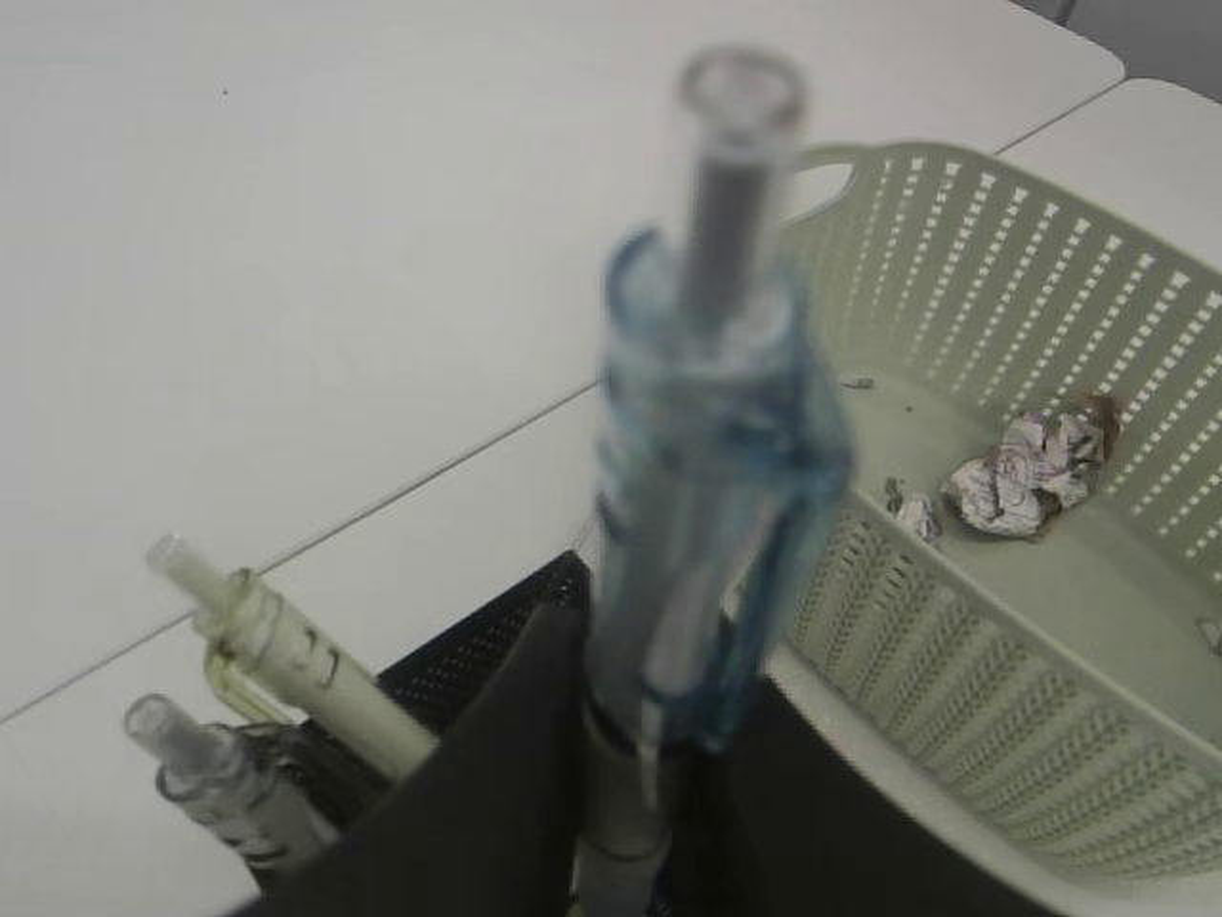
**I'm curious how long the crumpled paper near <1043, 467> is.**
2.5 inches

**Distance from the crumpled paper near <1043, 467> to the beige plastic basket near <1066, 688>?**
5.7 inches

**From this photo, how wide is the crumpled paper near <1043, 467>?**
1.3 inches

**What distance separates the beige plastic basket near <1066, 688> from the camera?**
7.6 inches

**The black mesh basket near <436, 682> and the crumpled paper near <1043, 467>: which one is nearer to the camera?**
the black mesh basket

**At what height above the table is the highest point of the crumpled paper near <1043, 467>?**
1.4 inches

